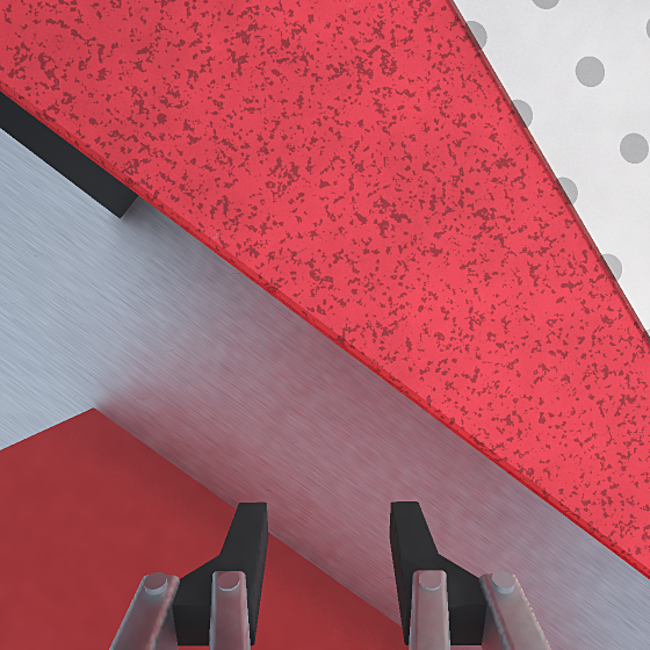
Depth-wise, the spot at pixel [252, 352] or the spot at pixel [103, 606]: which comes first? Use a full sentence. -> Of the spot at pixel [252, 352] and the spot at pixel [103, 606], nearest the camera position is the spot at pixel [103, 606].
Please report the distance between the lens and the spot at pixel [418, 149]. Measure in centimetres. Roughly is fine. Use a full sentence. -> The photo places the spot at pixel [418, 149] at a depth of 22 cm.
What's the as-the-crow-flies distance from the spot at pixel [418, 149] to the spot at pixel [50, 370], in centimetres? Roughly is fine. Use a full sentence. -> A straight line from the spot at pixel [418, 149] to the spot at pixel [50, 370] would be 97 cm long.
